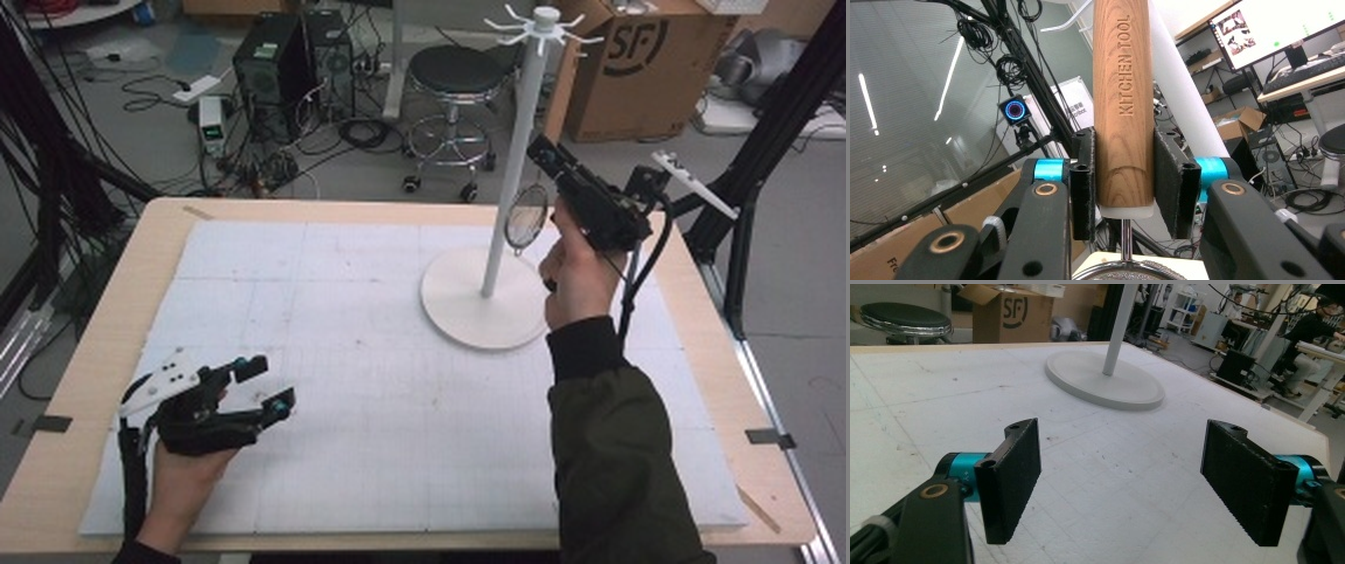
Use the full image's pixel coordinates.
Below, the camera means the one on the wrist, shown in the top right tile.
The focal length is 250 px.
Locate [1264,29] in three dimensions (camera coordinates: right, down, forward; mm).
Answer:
(913, -604, 1382)

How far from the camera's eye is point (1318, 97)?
1.494 meters

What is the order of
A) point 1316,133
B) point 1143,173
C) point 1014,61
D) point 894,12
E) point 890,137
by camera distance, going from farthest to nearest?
point 894,12 > point 890,137 > point 1316,133 > point 1014,61 > point 1143,173

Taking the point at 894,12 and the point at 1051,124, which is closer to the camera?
the point at 1051,124

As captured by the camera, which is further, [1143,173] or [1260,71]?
[1260,71]

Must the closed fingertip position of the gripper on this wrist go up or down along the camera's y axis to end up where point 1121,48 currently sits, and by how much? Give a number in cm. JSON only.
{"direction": "up", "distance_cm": 4.4}

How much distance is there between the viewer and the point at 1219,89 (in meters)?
2.846

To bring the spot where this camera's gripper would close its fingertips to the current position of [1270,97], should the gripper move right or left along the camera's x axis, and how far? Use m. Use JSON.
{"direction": "right", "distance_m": 0.851}

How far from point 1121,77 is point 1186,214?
0.057m

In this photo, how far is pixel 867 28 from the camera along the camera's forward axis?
7.570 ft

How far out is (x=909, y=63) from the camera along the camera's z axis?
2441mm

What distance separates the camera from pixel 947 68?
263.1cm

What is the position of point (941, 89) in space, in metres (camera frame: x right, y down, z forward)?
(-1.583, -0.512, 2.563)

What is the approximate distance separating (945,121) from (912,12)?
1.150 metres

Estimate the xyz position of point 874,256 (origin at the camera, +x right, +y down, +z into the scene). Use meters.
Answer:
(-1.278, 0.670, 1.452)

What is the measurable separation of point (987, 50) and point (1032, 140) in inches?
21.93

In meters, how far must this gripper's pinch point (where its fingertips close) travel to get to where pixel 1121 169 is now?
0.016

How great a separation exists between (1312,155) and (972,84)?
3073mm

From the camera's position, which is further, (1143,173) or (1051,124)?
(1051,124)

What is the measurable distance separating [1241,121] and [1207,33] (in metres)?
1.095

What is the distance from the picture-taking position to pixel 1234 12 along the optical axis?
142.8 cm

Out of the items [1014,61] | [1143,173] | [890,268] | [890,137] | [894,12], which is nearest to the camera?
[1143,173]

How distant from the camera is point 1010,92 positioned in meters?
1.373

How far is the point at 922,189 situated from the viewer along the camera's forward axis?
91.88 inches

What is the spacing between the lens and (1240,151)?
5.226 ft

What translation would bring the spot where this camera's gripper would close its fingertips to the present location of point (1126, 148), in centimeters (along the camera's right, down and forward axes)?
(0.2, -0.3, -1.5)

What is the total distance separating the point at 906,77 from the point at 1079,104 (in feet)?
5.482
